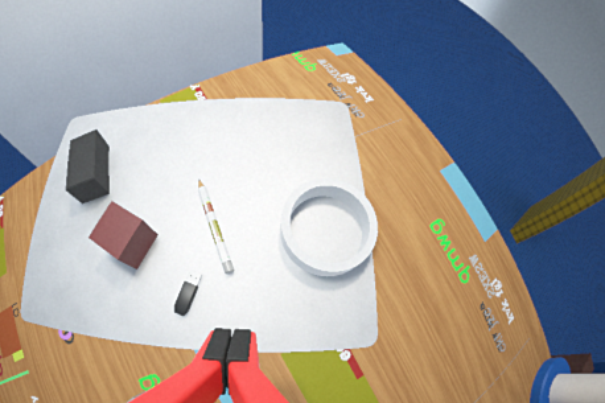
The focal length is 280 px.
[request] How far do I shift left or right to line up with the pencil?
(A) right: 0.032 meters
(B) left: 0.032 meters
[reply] B
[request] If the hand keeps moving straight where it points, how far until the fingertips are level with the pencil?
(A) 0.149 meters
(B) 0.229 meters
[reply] A
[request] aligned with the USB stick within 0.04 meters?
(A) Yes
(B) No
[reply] B
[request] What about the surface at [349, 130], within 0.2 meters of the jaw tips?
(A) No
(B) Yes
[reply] A
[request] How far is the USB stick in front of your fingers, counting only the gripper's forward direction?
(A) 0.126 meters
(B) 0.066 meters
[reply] A
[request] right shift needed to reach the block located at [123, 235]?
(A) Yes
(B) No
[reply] B
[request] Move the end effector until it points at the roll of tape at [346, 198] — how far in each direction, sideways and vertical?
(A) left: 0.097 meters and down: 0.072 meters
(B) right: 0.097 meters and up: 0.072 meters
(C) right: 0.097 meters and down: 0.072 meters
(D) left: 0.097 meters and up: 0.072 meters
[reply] B
